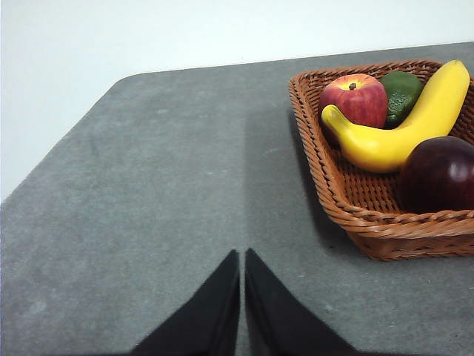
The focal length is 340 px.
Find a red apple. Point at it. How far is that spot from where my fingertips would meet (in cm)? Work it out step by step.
Where the fingertips would meet: at (245, 259), depth ≈ 12.3 cm
Red apple: at (359, 96), depth ≈ 32.6 cm
Ahead = object depth - fingertip depth = 32.6 - 12.3 = 20.3 cm
Right of the fingertips ≈ 11.2 cm
Down from the fingertips ≈ -10.9 cm
Distance = √(ahead² + right² + down²) = √(20.3² + 11.2² + (-10.9)²) = 25.6 cm
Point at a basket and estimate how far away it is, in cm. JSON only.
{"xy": [358, 198], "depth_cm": 29.9}
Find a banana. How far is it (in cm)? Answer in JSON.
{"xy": [375, 150], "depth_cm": 29.1}
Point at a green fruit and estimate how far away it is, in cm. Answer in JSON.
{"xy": [404, 87], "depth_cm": 36.5}
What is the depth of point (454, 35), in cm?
67.6
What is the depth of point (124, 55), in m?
0.685
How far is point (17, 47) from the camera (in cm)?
67.4
